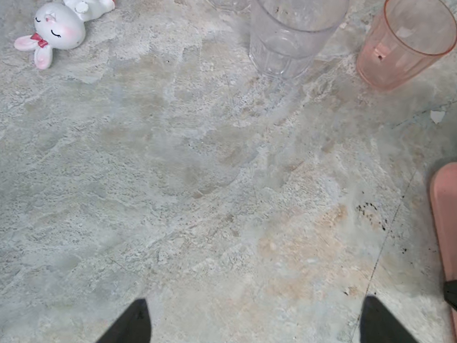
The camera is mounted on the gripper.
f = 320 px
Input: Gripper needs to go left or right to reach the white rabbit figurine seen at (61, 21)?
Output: Left
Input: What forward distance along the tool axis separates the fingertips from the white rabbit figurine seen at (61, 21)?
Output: 0.24 m
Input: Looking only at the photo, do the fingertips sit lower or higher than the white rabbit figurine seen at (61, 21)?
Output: Lower
